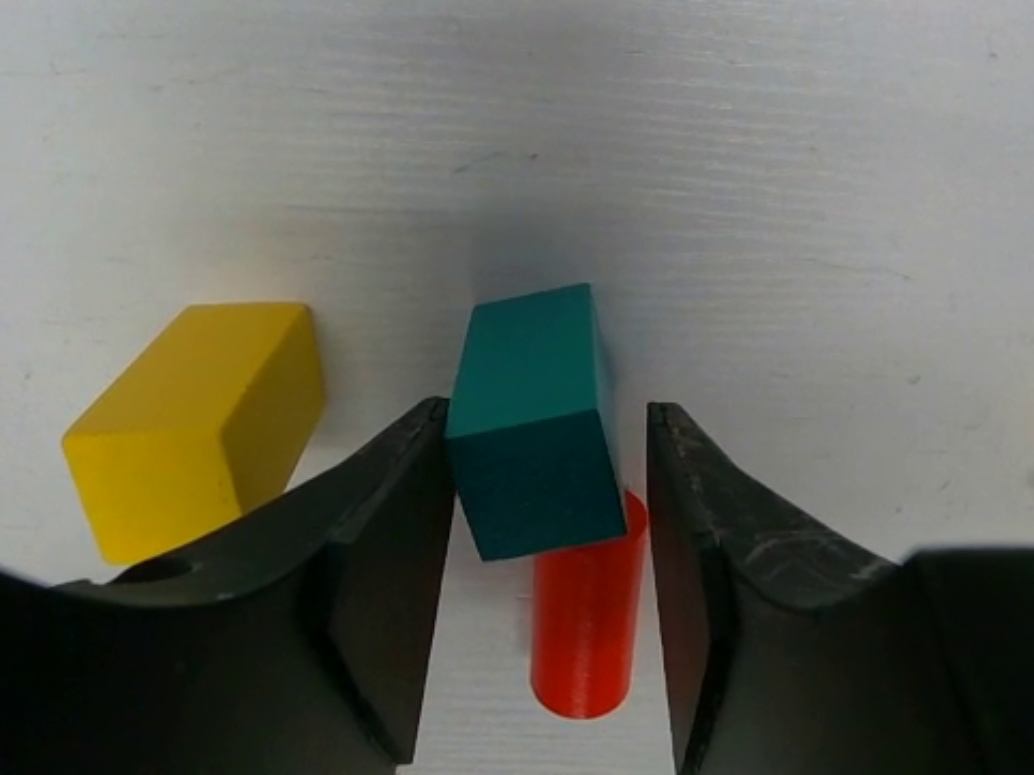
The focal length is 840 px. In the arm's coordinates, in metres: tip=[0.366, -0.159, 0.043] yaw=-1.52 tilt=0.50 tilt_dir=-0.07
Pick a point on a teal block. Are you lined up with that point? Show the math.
Teal block: at (531, 414)
Where the gripper would land: (548, 419)
Error right in the picture ≈ -0.002 m
Error up in the picture ≈ 0.010 m
Picture right, in the arm's axes = (cos(yaw), sin(yaw)) = (cos(-1.52), sin(-1.52)) = (0.051, -0.999)
Picture up, in the arm's axes = (-sin(yaw), cos(yaw)) = (0.999, 0.051)
Move = error right × picture right + error up × picture up = -0.002 × (0.051, -0.999) + 0.010 × (0.999, 0.051) = (0.010, 0.003) m
New position = tip + move = (0.366, -0.159) + (0.010, 0.003) = (0.376, -0.156) m
Distance to move = √(0.010² + 0.003²) = 0.010 m
Lined up (within 0.02 m)? 0.010 < 0.02, so yes
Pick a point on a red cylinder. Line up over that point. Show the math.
Red cylinder: at (587, 585)
Where the gripper would land: (548, 419)
Error right in the picture ≈ 0.008 m
Error up in the picture ≈ -0.045 m
Picture right, in the arm's axes = (cos(yaw), sin(yaw)) = (cos(-1.52), sin(-1.52)) = (0.051, -0.999)
Picture up, in the arm's axes = (-sin(yaw), cos(yaw)) = (0.999, 0.051)
Move = error right × picture right + error up × picture up = 0.008 × (0.051, -0.999) + (-0.045) × (0.999, 0.051) = (-0.045, -0.010) m
New position = tip + move = (0.366, -0.159) + (-0.045, -0.010) = (0.321, -0.169) m
Distance to move = √((-0.045)² + (-0.010)²) = 0.046 m
Already lined up (within 0.02 m)? 0.046 ≥ 0.02, so no
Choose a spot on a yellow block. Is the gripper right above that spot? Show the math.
Yellow block: at (198, 433)
Where the gripper would land: (548, 419)
Error right in the picture ≈ -0.054 m
Error up in the picture ≈ 0.010 m
Picture right, in the arm's axes = (cos(yaw), sin(yaw)) = (cos(-1.52), sin(-1.52)) = (0.051, -0.999)
Picture up, in the arm's axes = (-sin(yaw), cos(yaw)) = (0.999, 0.051)
Move = error right × picture right + error up × picture up = -0.054 × (0.051, -0.999) + 0.010 × (0.999, 0.051) = (0.007, 0.054) m
New position = tip + move = (0.366, -0.159) + (0.007, 0.054) = (0.373, -0.105) m
Distance to move = √(0.007² + 0.054²) = 0.054 m
Lined up (within 0.02 m)? 0.054 ≥ 0.02, so no
